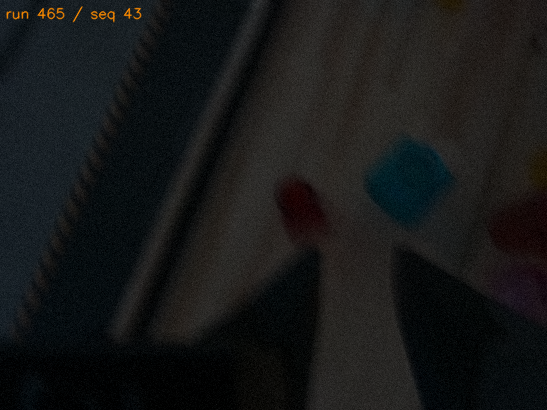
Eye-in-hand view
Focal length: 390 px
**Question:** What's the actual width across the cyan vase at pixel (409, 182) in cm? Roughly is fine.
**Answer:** 8

